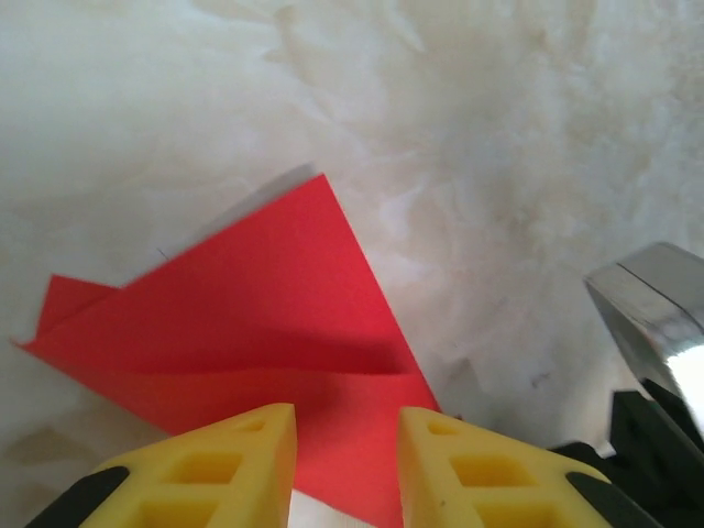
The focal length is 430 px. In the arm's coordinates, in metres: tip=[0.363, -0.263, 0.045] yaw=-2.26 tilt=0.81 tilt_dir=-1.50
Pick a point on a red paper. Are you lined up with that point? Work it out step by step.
Red paper: at (270, 314)
Going straight down, the gripper lands at: (295, 404)
Offset right in the picture ≈ -0.006 m
Offset up in the picture ≈ 0.023 m
Picture right, in the arm's axes = (cos(yaw), sin(yaw)) = (cos(-2.26), sin(-2.26)) = (-0.636, -0.772)
Picture up, in the arm's axes = (-sin(yaw), cos(yaw)) = (0.772, -0.636)
Move = offset right × picture right + offset up × picture up = -0.006 × (-0.636, -0.772) + 0.023 × (0.772, -0.636) = (0.022, -0.010) m
Target = tip + move = (0.363, -0.263) + (0.022, -0.010) = (0.385, -0.273) m
Distance to move = √(0.022² + (-0.010)²) = 0.024 m
Lined up (within 0.02 m)? 0.024 ≥ 0.02, so no
